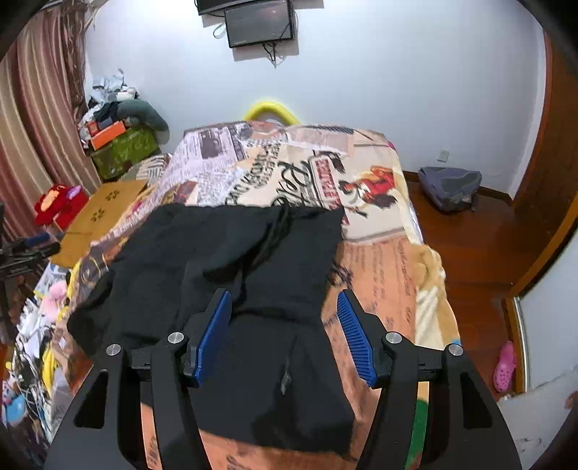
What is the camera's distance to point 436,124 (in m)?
1.078

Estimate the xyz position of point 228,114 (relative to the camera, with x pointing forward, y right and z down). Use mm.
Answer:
(1371, -389, -894)

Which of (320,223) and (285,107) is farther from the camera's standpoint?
(285,107)

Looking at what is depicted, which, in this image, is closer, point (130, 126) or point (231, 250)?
point (231, 250)

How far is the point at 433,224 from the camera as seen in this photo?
110.4 centimetres

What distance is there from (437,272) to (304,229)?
263 millimetres

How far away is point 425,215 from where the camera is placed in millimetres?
1158

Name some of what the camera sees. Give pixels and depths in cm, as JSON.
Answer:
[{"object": "grey bag", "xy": [452, 188], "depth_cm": 105.3}, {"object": "bed cover", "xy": [378, 259], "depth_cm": 35.8}]

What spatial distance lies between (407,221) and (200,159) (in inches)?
24.45

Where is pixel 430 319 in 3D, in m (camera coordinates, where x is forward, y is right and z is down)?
(0.270, 0.227, 0.122)

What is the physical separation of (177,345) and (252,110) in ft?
5.063

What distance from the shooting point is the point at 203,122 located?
143.9 centimetres

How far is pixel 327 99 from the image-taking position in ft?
3.888

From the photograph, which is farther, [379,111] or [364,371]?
[379,111]

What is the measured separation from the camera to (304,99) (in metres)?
1.211

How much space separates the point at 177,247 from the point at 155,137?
69.29 inches

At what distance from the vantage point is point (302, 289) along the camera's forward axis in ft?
1.036

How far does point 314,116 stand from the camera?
1.295 m
